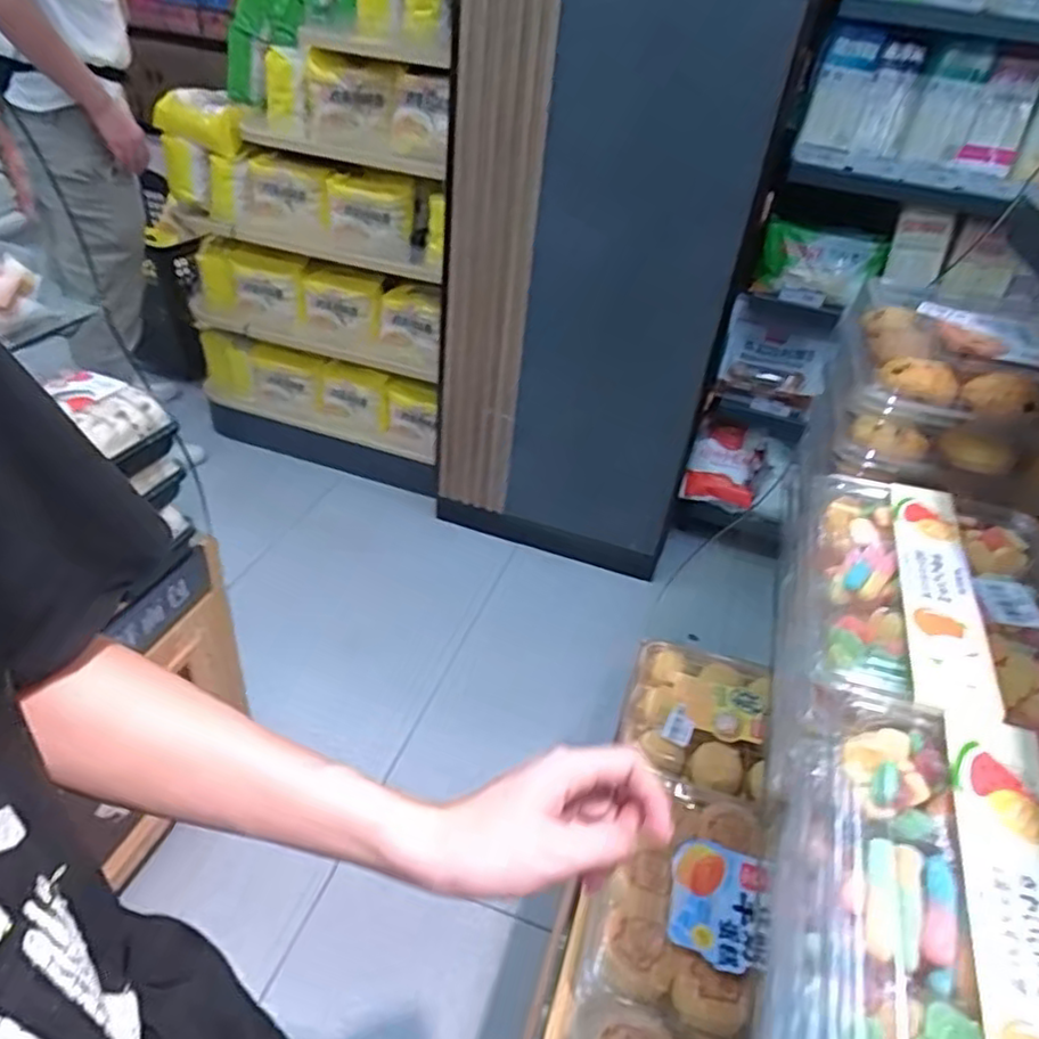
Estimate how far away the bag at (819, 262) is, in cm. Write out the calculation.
Endpoints: (761, 248), (880, 272)
Real size ≈ 27.1 cm
Size in the image = √((880 - 761)² + (272 - 248)²) = 121 px
Focal length ≈ 730 px
Depth = focal length × real size / size in the image = 730 × 27.1 / 121 = 163.5 cm
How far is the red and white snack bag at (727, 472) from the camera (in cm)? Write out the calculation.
Endpoints: (687, 462), (783, 484)
Real size ≈ 26.0 cm
Size in the image = √((783 - 687)² + (484 - 462)²) = 98 px
Depth = focal length × real size / size in the image = 730 × 26.0 / 98 = 193.7 cm
